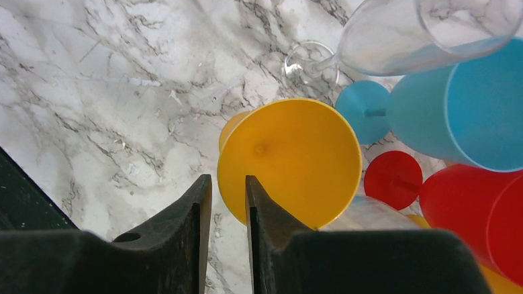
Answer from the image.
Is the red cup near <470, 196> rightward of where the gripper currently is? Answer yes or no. Yes
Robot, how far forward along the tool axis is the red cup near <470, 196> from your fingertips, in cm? Roughly 2.1 cm
